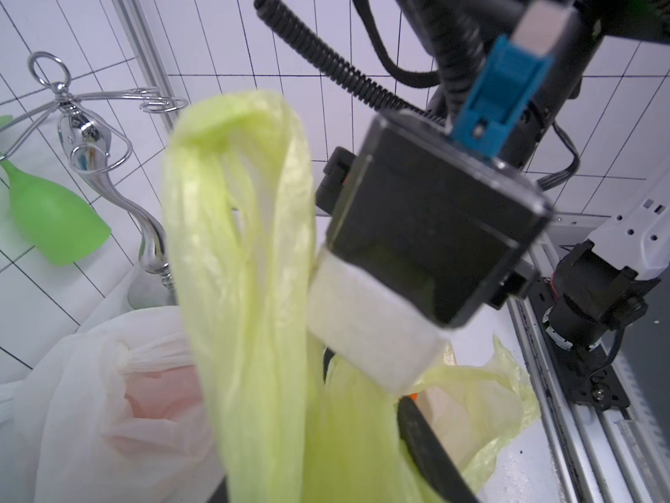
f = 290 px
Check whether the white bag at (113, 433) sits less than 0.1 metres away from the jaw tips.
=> nope
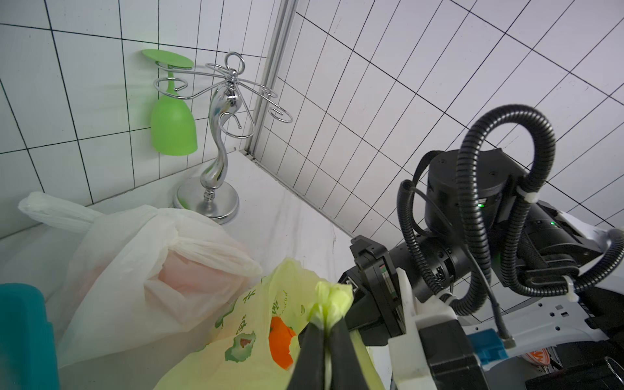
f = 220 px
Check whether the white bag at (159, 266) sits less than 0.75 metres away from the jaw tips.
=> yep
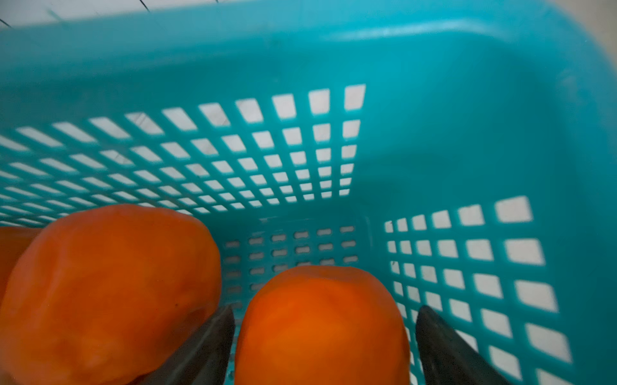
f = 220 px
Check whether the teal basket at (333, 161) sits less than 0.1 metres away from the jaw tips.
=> yep
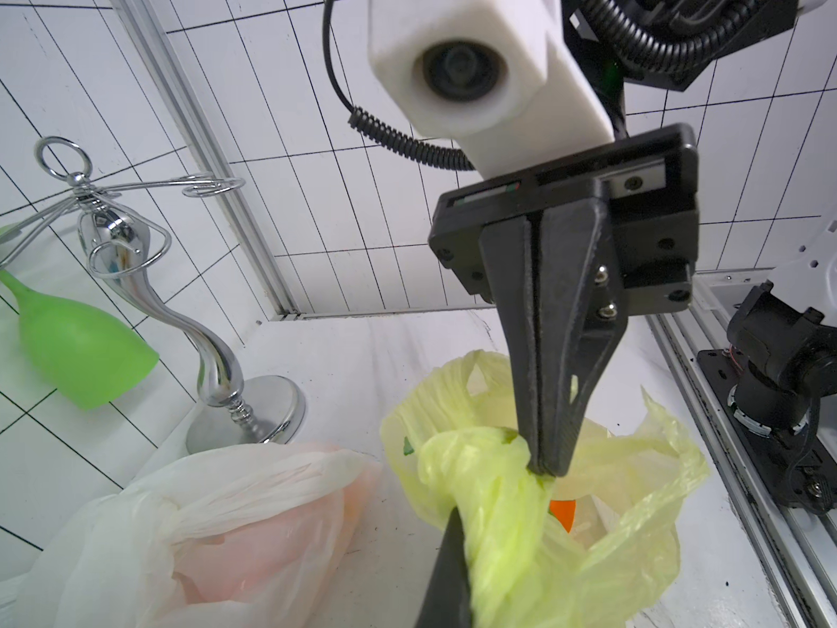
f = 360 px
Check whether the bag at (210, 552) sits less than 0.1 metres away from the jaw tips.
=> nope
